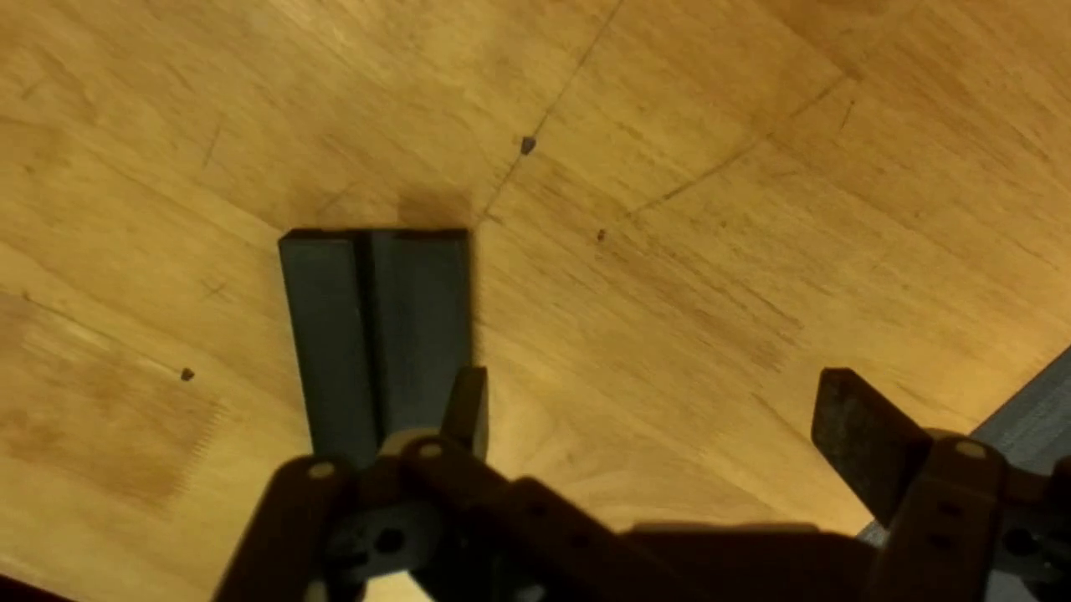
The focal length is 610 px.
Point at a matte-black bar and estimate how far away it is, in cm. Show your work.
Pixel: (318, 253)
Opposite edges: (296, 354), (367, 343)
Apparent span = √((367 − 296)² + (354 − 343)²) = 72 px
Physical span ≈ 2.7 cm
Depth = focal length × physical span ÷ apparent span = 610 × 2.7 ÷ 72 = 22.9 cm
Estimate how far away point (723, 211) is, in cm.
22.4
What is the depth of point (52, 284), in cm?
22.8
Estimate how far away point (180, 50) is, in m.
0.197
